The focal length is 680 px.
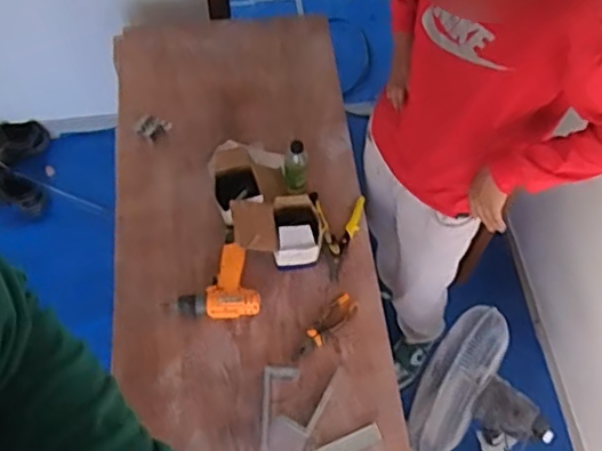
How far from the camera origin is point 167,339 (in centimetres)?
146.9

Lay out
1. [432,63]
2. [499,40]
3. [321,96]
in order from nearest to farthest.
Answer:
[499,40] < [432,63] < [321,96]

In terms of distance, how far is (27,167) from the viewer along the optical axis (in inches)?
95.33

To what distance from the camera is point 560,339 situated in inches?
77.44

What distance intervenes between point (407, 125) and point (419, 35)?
20.4 cm

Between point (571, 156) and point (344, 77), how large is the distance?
154.1 cm

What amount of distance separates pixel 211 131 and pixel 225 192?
286 millimetres

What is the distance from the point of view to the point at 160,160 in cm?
168.3

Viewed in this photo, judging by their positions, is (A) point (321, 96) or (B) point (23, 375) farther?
(A) point (321, 96)

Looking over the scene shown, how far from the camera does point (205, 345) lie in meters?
1.47

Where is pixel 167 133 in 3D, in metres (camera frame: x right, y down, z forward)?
(-0.337, -0.235, 1.692)

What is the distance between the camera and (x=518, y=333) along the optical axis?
207.8 cm

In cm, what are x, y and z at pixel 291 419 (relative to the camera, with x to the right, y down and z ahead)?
(-1.9, 38.7, 140.8)

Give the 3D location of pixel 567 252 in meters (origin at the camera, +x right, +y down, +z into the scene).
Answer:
(0.742, 0.073, 1.910)

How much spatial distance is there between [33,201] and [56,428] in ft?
7.40

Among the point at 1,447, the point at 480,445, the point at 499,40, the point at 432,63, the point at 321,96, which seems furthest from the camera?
the point at 480,445

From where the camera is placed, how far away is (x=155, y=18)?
81.37 inches

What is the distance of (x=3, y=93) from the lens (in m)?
2.30

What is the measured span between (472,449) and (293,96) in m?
1.11

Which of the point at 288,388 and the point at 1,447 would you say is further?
the point at 288,388

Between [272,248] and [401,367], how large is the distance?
80.9 cm

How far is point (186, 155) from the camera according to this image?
164.9cm

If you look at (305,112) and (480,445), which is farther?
(480,445)
